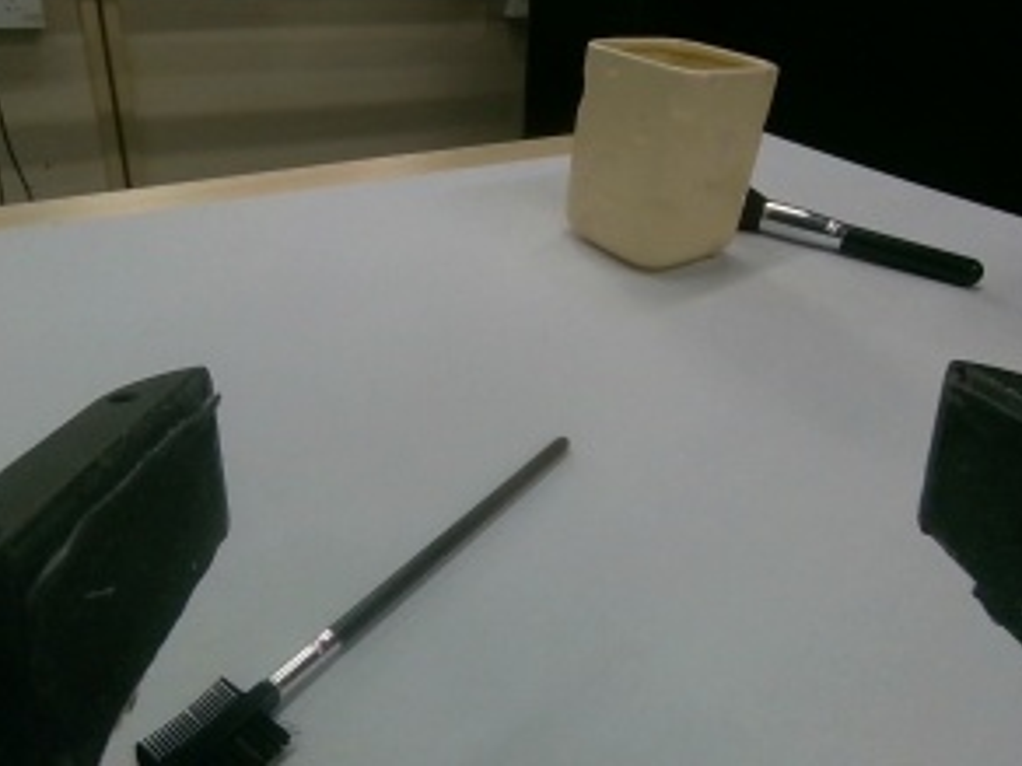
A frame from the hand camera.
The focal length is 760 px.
<question>Suppose the picture is mirrored left-to-right. Is the cup then to the right or left of the handle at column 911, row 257? Format: JSON</question>
<answer>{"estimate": "right"}</answer>
<question>Which way must the camera pan, left or right, for the cup to arrive at the middle of the frame? Format: JSON</question>
<answer>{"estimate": "right"}</answer>
